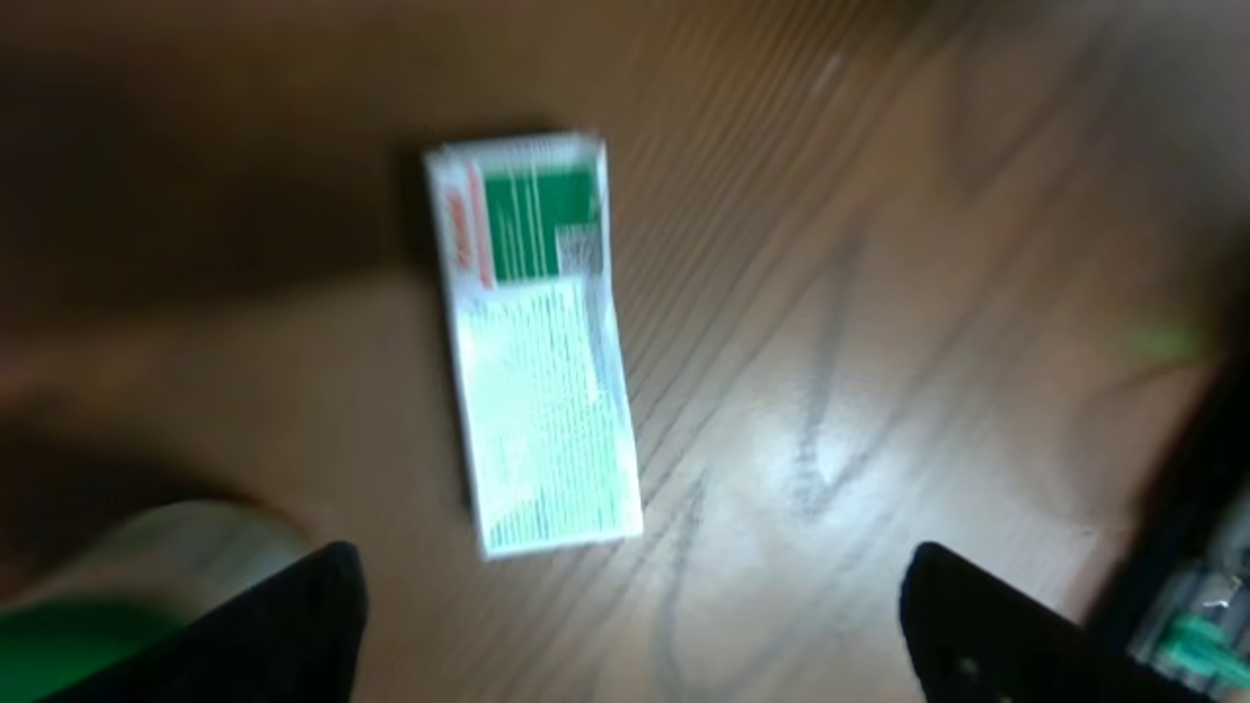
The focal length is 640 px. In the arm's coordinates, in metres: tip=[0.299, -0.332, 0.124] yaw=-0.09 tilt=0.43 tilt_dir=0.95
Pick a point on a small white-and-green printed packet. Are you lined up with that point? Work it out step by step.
Small white-and-green printed packet: pixel (538, 342)
Spot straight below the gripper: (552, 433)
Offset right in the picture ≈ -0.004 m
Offset up in the picture ≈ 0.028 m
Picture right, in the arm's axes = (cos(yaw), sin(yaw)) = (cos(-0.09), sin(-0.09)) = (0.996, -0.090)
Picture up, in the arm's axes = (-sin(yaw), cos(yaw)) = (0.090, 0.996)
Move = offset right · picture right + offset up · picture up = -0.004 · (0.996, -0.090) + 0.028 · (0.090, 0.996) = (-0.001, 0.028) m
Target = tip + move = (0.299, -0.332) + (-0.001, 0.028) = (0.298, -0.304) m
Distance to move = √((-0.001)² + 0.028²) = 0.028 m
Lined up (within 0.02 m)? 0.028 ≥ 0.02, so no
